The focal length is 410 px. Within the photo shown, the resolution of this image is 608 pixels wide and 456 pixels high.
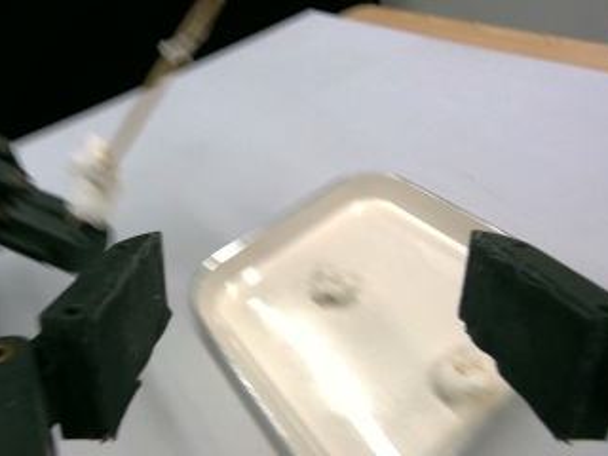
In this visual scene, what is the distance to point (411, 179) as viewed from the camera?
29.3cm

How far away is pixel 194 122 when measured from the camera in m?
0.406

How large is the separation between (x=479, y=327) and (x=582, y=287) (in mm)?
25

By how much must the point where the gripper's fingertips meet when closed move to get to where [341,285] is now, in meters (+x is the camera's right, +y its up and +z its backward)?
(0.018, -0.024, -0.105)

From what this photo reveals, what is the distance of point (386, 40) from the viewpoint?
0.473 meters

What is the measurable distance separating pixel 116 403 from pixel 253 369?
0.465 ft

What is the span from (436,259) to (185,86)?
369 millimetres

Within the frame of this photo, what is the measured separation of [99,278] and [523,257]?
8.2cm

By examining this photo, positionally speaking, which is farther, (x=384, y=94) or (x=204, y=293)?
(x=384, y=94)

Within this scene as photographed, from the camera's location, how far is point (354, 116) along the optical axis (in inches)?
14.37

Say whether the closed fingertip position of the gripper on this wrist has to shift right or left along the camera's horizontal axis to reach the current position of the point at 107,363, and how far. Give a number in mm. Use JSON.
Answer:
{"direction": "left", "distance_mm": 33}

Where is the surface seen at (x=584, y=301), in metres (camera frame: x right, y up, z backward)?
(0.045, -0.012, -0.069)

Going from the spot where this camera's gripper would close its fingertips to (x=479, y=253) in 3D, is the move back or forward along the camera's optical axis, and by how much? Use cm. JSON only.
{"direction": "back", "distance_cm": 2.1}

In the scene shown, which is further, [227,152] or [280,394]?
[227,152]

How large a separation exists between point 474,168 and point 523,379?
234 mm

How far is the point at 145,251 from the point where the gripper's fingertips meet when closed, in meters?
0.045

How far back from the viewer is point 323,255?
9.89 inches

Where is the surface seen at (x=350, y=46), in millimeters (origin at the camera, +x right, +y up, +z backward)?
(53, 209, -478)

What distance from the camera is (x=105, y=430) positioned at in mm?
64

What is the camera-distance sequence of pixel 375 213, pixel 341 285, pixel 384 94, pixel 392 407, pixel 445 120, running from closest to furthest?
pixel 392 407 < pixel 341 285 < pixel 375 213 < pixel 445 120 < pixel 384 94

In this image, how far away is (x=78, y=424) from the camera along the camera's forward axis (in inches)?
2.52

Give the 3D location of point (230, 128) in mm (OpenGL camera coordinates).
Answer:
(-69, 94, -386)

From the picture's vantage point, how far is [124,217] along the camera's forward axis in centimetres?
31.3

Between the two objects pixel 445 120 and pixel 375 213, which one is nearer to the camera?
pixel 375 213

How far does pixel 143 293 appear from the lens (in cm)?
8.0

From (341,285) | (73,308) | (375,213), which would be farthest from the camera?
(375,213)

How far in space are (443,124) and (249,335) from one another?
0.229m
